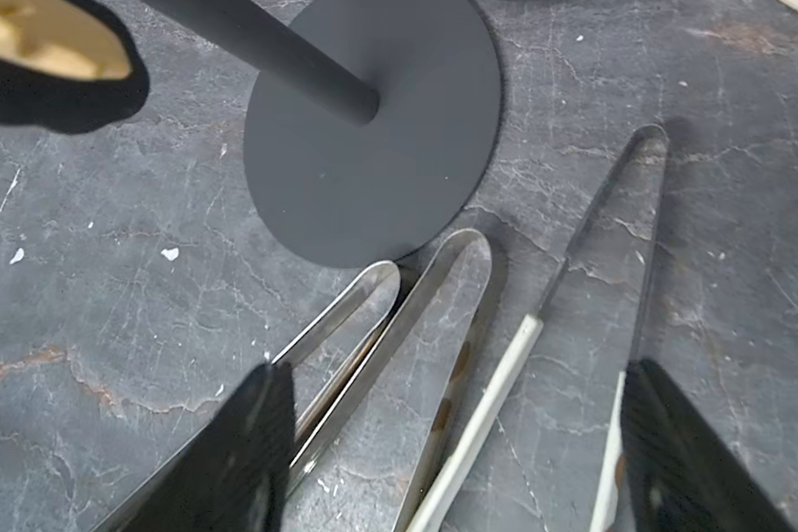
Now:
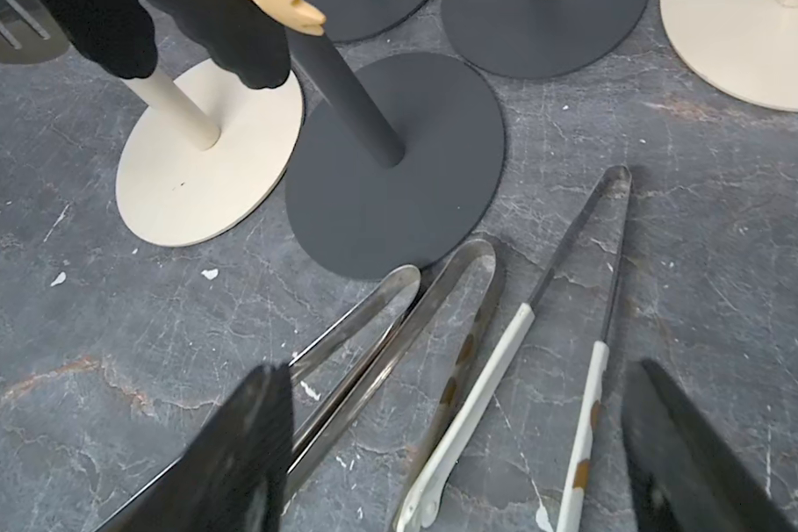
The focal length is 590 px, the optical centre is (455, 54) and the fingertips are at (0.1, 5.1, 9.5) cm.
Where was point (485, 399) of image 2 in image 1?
[487, 425]
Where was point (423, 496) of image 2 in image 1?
out of view
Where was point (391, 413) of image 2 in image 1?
[377, 431]
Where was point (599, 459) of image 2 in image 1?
[620, 523]
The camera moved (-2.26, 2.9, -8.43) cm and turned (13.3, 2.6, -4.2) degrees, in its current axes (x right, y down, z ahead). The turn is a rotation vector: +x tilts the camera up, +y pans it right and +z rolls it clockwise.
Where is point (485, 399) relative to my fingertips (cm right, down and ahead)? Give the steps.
Same point in image 1: (487, 425)
Lens distortion: small
Without the rotation = (487, 425) rotated by (-13.3, -2.6, 4.2) degrees = (425, 654)
Shift in y = 654 - 399 = 255 px
Pixels from centre = 654 - 54 = 600 px
Depth = (focal length · move down - pixels from centre · move ahead) / shift = (590 · 2.9 - 600 · (-8.43)) / 255 = (1711 - (-5058)) / 255 = 6769 / 255 = 26.5 cm
Right of the camera ≈ 1.4 cm
Down from the camera ≈ 14.4 cm
Offset = (right, down, depth) - fingertips = (1.4, 14.4, 26.5) - (0.1, 5.1, 9.5) = (1.3, 9.3, 17.0) cm
Is that point where the fingertips would close? no
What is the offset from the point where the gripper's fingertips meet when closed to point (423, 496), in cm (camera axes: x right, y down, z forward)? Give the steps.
Same point in image 1: out of view, so can't triangulate
Depth ≈ 24.2 cm
Right of the camera ≈ -1.3 cm
Down from the camera ≈ 16.9 cm
Offset = (right, down, depth) - fingertips = (-1.3, 16.9, 24.2) - (0.1, 5.1, 9.5) = (-1.4, 11.8, 14.7) cm
Is that point where the fingertips would close? no
